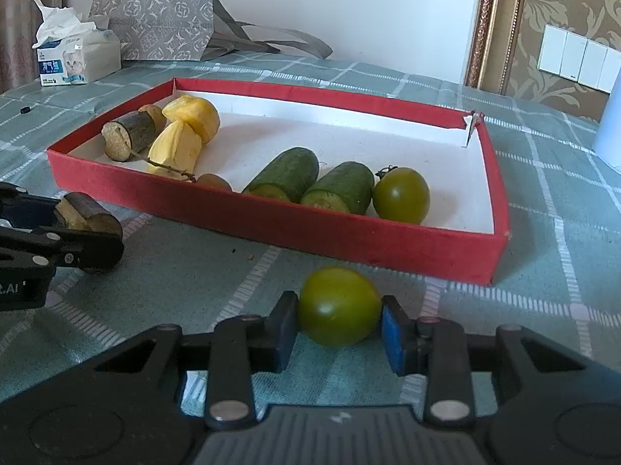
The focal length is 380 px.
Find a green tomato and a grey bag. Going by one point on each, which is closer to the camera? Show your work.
Green tomato: pixel (401, 193), depth ≈ 21.1 cm
Grey bag: pixel (159, 23), depth ≈ 52.8 cm
Comparison: 21.1 < 52.8
Closer to the camera: green tomato
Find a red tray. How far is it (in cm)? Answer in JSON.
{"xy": [270, 235], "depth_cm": 20.4}
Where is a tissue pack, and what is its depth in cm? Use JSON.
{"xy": [75, 53], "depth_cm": 43.3}
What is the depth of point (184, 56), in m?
0.531
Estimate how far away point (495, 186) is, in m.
0.229
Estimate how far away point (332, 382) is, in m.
0.143
